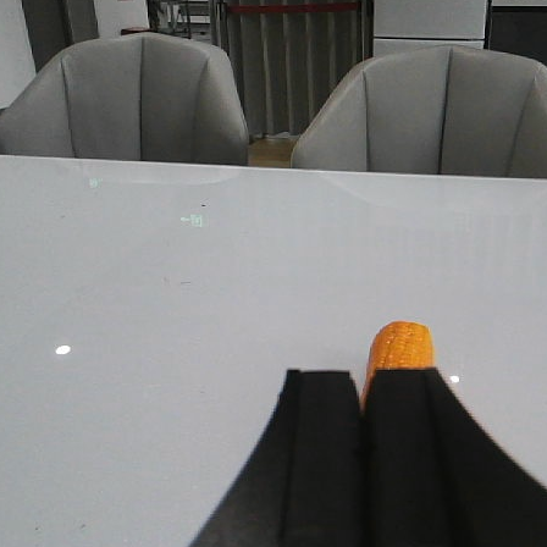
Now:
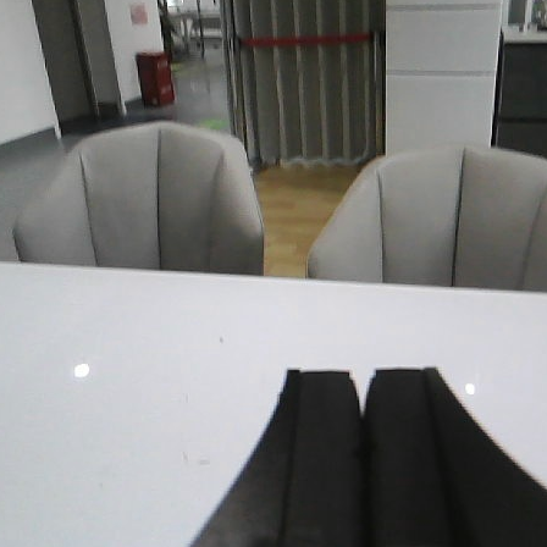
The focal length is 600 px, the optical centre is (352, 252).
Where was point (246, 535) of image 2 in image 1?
on the gripper
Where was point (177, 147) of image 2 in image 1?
[160, 55]
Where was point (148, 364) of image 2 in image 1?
[128, 220]
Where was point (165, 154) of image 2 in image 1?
[148, 62]
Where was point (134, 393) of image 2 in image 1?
[114, 240]
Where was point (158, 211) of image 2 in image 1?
[140, 123]
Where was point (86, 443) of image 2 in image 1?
[63, 272]
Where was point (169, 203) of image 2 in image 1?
[151, 114]
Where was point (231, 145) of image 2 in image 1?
[215, 54]
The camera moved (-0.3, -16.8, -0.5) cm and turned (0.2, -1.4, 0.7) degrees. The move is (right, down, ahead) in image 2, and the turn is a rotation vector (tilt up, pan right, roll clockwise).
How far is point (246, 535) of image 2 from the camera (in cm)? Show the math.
Same point in image 1: it moves with the camera, so can't triangulate
Estimated depth ~ 7.6 cm
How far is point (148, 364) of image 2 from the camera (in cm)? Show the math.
Same point in image 1: (128, 220)
Lens distortion: small
With the camera's turn undone = (128, 220) rotated by (-0.2, 1.4, -0.7) degrees = (144, 225)
Disparity in y = 225 - 364 = -139 px
Pixels from centre = 225 - 252 = -27 px
Depth = (focal length * move down - pixels from centre * move ahead) / disparity = (600 * (-16.8) - (-27) * (-0.5)) / (-139) = (-10080 - 13.5) / (-139) = -10093.5 / (-139) = 72.6 cm
